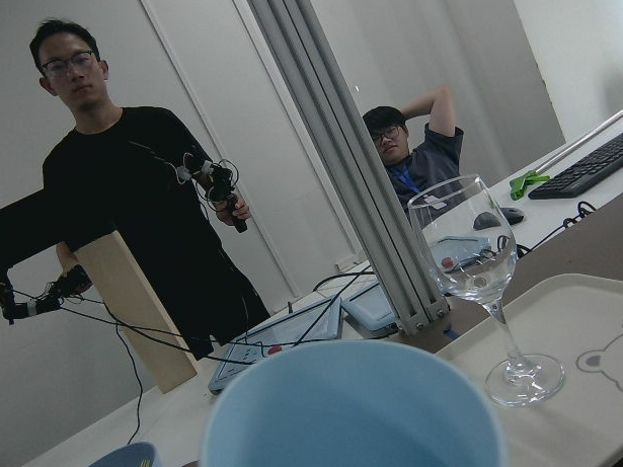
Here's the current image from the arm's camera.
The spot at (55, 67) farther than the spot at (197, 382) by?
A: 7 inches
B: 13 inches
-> B: 13 inches
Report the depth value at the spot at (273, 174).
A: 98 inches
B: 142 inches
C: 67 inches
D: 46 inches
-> A: 98 inches
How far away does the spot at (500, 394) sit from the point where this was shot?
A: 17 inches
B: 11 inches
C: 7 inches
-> A: 17 inches
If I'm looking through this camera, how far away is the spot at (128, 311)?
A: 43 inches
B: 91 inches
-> A: 43 inches
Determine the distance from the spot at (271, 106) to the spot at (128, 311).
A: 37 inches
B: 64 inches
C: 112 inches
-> B: 64 inches
